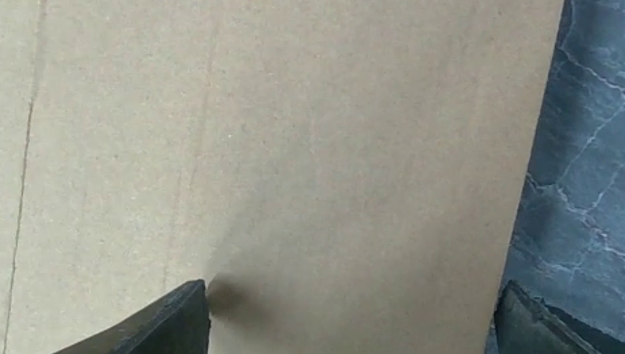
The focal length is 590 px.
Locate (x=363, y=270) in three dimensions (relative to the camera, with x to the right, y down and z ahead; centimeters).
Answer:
(1.3, 2.3, 14.2)

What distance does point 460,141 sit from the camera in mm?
135

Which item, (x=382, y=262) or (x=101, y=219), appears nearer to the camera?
(x=382, y=262)

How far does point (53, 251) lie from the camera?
165 mm

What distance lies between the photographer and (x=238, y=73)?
0.150 metres

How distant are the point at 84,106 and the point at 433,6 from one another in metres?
0.094

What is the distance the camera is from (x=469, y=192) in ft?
0.444

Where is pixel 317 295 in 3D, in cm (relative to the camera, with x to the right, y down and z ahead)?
(0.2, 3.0, 14.5)

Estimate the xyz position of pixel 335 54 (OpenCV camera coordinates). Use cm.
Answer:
(0.6, -2.9, 14.4)

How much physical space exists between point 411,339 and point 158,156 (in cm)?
8.0

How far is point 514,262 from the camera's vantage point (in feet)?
0.523

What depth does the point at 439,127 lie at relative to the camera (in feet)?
0.449

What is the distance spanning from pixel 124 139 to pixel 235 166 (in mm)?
32

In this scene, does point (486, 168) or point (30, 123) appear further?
point (30, 123)

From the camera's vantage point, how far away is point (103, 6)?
161 mm

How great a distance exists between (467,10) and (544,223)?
2.47 inches

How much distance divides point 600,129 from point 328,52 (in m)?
0.076

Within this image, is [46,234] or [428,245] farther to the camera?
[46,234]

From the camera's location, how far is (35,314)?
0.546 feet

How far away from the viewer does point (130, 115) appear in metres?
0.159

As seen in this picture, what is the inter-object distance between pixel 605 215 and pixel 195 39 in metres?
0.118
